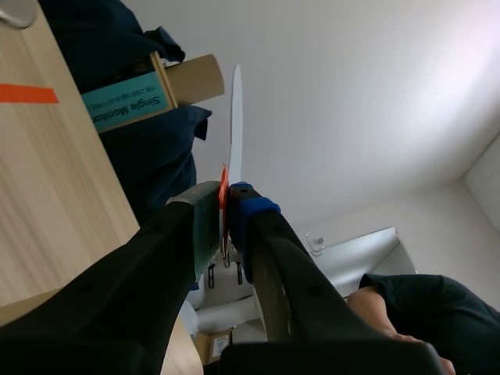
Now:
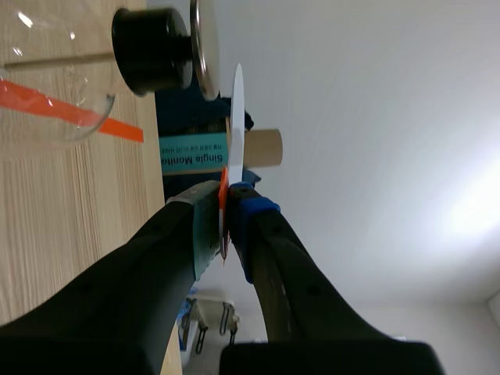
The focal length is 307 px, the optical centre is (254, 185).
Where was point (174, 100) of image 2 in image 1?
[85, 47]
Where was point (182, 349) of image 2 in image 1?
[195, 288]
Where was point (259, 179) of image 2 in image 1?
[210, 113]
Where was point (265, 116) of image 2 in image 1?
[206, 43]
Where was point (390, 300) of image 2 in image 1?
[375, 199]
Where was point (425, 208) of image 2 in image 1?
[392, 104]
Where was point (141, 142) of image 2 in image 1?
[55, 103]
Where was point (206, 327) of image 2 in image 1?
[213, 264]
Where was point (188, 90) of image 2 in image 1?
[98, 31]
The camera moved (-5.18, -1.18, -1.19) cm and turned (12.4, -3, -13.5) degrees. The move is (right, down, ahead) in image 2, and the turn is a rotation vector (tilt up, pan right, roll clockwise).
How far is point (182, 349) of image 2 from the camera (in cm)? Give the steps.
In image 1: (195, 288)
Lens distortion: small
With the camera's turn undone = (195, 288) rotated by (-12.4, 3, 13.5) degrees = (174, 350)
Parallax in x = 174 − 182 = -8 px, too small to triangulate
Depth by eye ≈ 211.7 cm
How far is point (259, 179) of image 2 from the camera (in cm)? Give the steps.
In image 1: (210, 113)
Lens distortion: small
With the camera's turn undone = (210, 113) rotated by (-12.4, 3, 13.5) degrees = (237, 174)
Parallax in x = 237 − 259 = -22 px
Pixels from centre = 237 − 254 = -17 px
Depth = (focal length × move right − pixels from centre × move ahead) ÷ parallax = (307 × (-5.18) − (-17) × (-1.19)) ÷ (-22) = (-1590.26 − 20.23) ÷ (-22) = -1610.49 ÷ (-22) = 73.2 cm
